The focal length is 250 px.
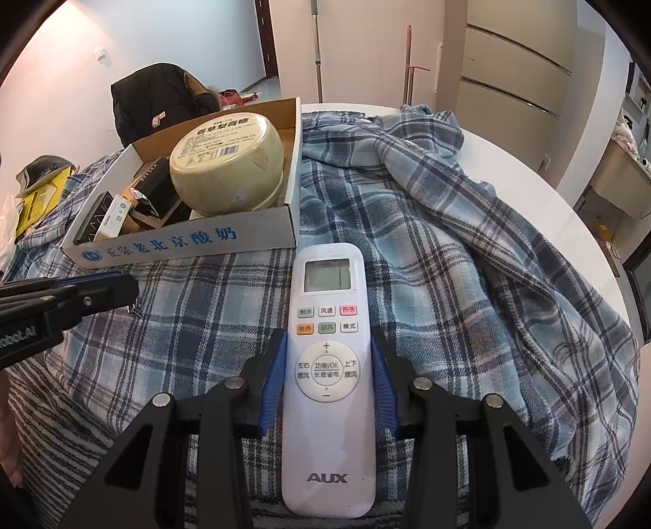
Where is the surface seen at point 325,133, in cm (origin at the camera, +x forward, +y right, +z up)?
(22.3, 0.1, 13.8)

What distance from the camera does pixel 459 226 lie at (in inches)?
5.85

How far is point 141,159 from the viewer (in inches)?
9.98

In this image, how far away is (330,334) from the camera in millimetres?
114

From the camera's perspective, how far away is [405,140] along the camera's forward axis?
0.209 metres

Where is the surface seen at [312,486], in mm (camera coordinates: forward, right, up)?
(77, -5, -92)

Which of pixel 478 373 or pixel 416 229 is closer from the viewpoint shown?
pixel 478 373

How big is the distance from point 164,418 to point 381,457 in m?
0.094

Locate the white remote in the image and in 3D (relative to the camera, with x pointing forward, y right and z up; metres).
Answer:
(328, 366), at (0.106, 0.002, -0.042)

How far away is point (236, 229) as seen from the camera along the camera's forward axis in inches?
5.63

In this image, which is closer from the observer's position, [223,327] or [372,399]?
[372,399]

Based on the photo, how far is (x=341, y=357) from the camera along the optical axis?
107mm

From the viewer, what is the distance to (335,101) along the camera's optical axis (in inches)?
48.75

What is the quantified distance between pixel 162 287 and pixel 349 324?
0.440ft

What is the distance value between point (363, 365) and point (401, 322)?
1.38 inches

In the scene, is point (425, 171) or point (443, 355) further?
point (425, 171)

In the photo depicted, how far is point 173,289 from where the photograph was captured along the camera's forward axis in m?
0.152

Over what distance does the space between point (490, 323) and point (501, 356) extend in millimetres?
19
